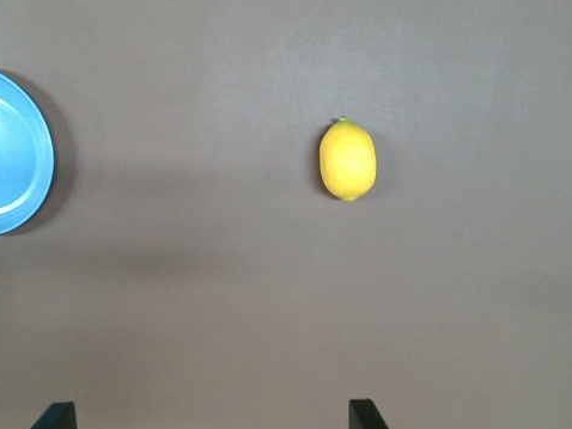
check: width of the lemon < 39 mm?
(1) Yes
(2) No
(2) No
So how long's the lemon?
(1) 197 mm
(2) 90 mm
(2) 90 mm
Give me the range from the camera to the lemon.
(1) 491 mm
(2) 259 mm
(1) 491 mm
